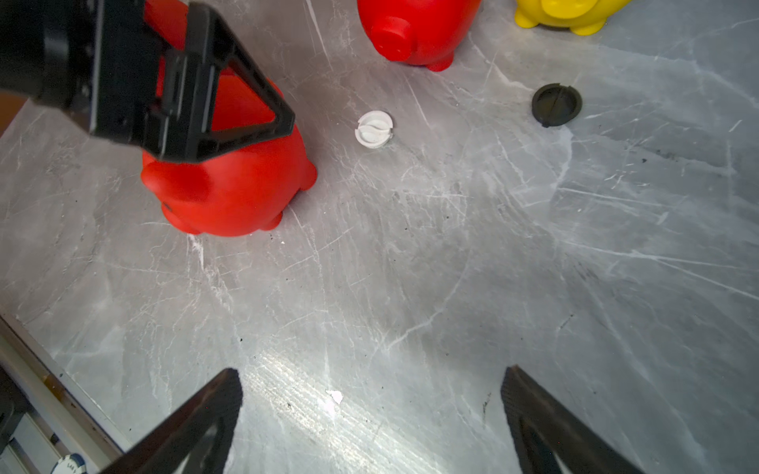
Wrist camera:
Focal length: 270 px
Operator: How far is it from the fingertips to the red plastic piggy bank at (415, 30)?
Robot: 0.224 metres.
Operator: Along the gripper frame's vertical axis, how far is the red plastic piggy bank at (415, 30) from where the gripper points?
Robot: 0.125 metres up.
